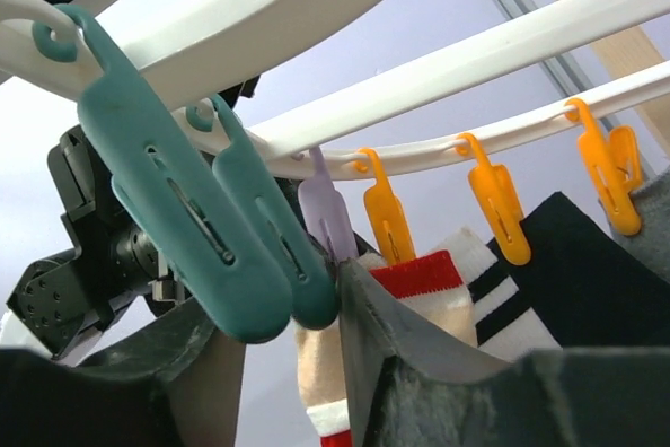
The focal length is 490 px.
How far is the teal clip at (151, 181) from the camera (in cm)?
10.3
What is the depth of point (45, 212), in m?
0.768
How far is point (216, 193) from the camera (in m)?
0.104
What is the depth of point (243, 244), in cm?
10.3
